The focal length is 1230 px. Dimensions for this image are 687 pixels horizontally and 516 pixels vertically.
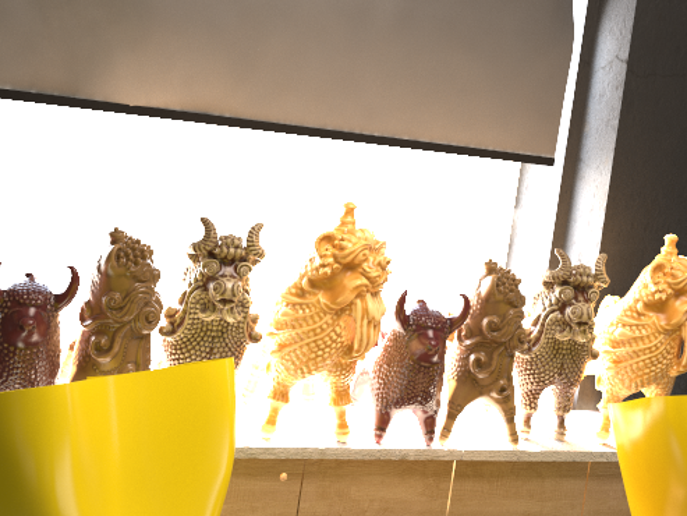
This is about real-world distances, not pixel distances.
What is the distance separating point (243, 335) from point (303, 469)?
0.41 metres

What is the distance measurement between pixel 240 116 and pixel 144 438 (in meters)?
1.48

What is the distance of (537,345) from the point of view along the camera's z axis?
3661 millimetres

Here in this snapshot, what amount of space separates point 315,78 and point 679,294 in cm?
128

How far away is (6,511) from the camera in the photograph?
7.51 ft

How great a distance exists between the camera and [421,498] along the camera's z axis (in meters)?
3.58

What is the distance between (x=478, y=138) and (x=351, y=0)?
25.9 inches

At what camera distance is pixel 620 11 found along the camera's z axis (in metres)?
4.08

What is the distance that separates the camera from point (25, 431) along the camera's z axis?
2.27 m

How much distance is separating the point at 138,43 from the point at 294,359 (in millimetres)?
1046

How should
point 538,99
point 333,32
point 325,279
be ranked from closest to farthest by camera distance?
point 325,279
point 333,32
point 538,99

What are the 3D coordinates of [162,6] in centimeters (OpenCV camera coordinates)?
(-54, -74, 360)

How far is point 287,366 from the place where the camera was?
333 cm

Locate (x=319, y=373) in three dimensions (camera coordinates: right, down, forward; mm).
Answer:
(-62, 301, 3384)

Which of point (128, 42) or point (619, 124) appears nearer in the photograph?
point (128, 42)

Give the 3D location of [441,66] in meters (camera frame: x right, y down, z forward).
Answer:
(0.32, -0.63, 4.01)

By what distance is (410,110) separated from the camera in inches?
158

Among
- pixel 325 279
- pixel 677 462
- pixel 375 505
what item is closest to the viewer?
pixel 677 462

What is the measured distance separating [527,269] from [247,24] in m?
1.41

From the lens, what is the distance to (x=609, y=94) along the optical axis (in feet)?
13.5

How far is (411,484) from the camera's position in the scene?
356 cm

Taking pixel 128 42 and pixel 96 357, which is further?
pixel 128 42

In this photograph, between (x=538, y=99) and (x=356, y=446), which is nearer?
(x=356, y=446)
